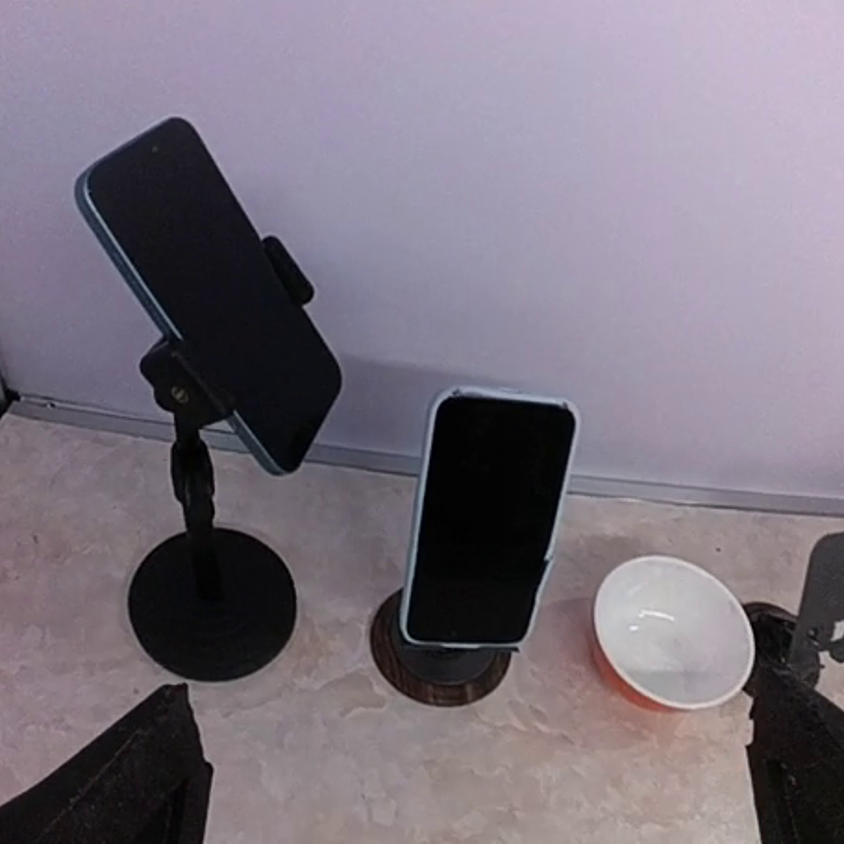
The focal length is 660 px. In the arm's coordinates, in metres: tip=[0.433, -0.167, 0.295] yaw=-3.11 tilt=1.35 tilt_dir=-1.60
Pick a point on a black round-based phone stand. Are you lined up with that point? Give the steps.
Black round-based phone stand: at (221, 635)
Going straight down, the gripper lands: below the image
Gap right in the image ≈ -0.095 m
Gap up in the image ≈ 0.154 m
Image right, in the arm's axes = (cos(yaw), sin(yaw)) = (cos(-3.11), sin(-3.11)) = (-1.000, -0.032)
Image up, in the arm's axes = (-sin(yaw), cos(yaw)) = (0.032, -1.000)
Move = gap right · image right + gap up · image up = -0.095 · (-1.000, -0.032) + 0.154 · (0.032, -1.000) = (0.100, -0.151) m
Goal = tip + move = (0.433, -0.167) + (0.100, -0.151) = (0.533, -0.318) m
Length of the move = √(0.100² + (-0.151)²) = 0.181 m
Lined up (within 0.02 m)? 0.181 ≥ 0.02, so no
